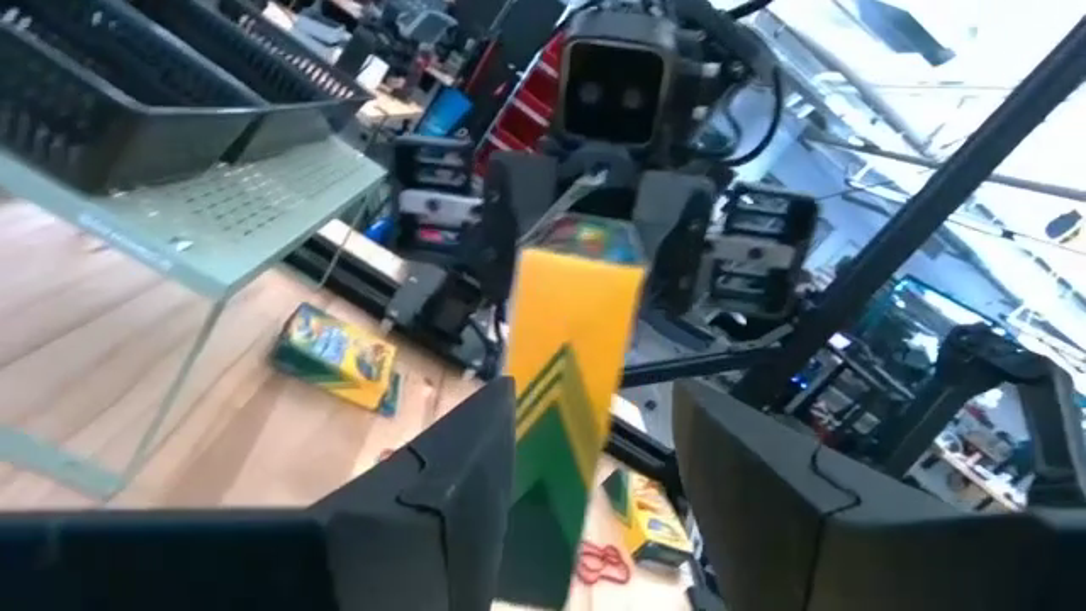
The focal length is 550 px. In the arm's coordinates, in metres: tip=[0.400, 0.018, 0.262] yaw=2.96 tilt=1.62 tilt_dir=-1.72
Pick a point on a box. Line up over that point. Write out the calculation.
Box: pixel (574, 365)
Spot straight below the gripper: below the image
Error right in the image ≈ -0.003 m
Error up in the image ≈ 0.019 m
Image right, in the arm's axes = (cos(yaw), sin(yaw)) = (cos(2.96), sin(2.96)) = (-0.984, 0.181)
Image up, in the arm's axes = (-sin(yaw), cos(yaw)) = (-0.181, -0.984)
Move = error right × image right + error up × image up = -0.003 × (-0.984, 0.181) + 0.019 × (-0.181, -0.984) = (0.000, -0.019) m
Target = tip + move = (0.400, 0.018) + (0.000, -0.019) = (0.400, -0.001) m
Length of the move = √(0.000² + (-0.019)²) = 0.019 m
Lined up before moving (within 0.02 m)? 0.019 < 0.02, so yes
